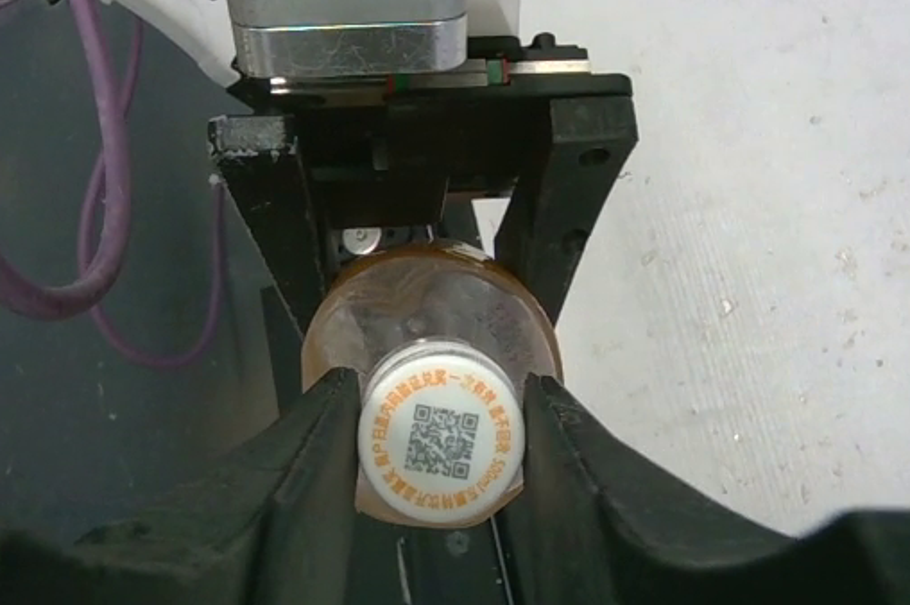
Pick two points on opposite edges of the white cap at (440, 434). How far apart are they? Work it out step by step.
Real span ≈ 3.1 cm
Edges: (440, 340), (440, 523)
Span in the image = 523 − 340 = 183 px
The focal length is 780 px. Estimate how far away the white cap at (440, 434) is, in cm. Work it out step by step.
Depth = focal length × real span ÷ span in the image = 780 × 3.1 ÷ 183 = 13.2 cm
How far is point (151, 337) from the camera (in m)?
0.600
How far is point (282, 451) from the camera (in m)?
0.101
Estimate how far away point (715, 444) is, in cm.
48.4
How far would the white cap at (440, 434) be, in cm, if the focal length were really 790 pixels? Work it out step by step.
Depth = focal length × real span ÷ span in the image = 790 × 3.1 ÷ 183 = 13.4 cm
